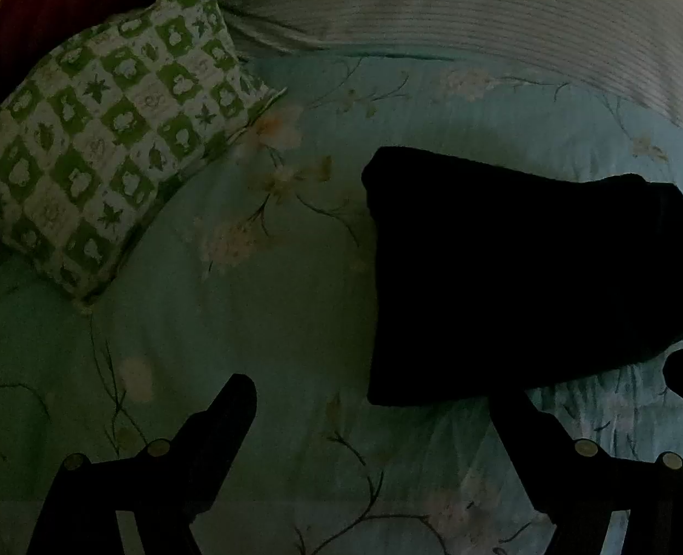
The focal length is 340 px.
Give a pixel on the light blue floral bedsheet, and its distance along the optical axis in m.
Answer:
[270,335], 0.225 m

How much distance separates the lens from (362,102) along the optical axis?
0.339 m

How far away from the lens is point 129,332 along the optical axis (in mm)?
237

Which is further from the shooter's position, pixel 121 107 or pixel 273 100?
pixel 273 100

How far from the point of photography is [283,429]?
7.49 inches

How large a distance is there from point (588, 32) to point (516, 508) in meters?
0.516

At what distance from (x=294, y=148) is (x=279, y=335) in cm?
19.5

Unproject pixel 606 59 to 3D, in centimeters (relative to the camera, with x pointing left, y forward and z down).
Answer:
(-33.9, 26.9, -29.7)

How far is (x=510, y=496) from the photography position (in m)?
0.145

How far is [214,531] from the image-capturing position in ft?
0.507

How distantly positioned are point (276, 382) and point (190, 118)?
27.9 cm

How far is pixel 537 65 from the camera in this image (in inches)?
12.47

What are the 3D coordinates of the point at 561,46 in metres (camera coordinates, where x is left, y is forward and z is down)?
(-0.277, 0.293, -0.309)

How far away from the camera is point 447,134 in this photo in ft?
0.978

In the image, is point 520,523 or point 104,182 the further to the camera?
point 104,182

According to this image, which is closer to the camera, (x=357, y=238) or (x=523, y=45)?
(x=357, y=238)

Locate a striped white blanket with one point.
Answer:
(516, 1)

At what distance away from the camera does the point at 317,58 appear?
40.1 centimetres

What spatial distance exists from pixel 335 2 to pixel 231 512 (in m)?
0.573

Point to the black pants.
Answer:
(522, 275)
